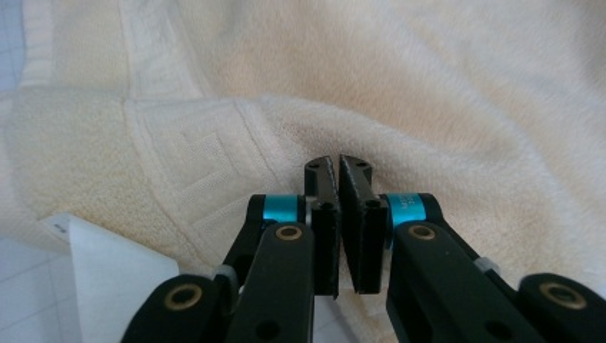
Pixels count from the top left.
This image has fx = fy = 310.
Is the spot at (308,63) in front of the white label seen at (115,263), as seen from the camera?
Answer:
no
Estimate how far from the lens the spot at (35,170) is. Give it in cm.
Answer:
The depth is 14.1 centimetres.
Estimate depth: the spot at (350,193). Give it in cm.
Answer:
Depth: 9.6 centimetres.
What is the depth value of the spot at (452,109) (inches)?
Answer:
That's 6.6 inches.
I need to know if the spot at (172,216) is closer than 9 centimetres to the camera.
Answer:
no
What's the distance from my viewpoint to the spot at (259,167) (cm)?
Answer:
Looks like 14.8 centimetres.
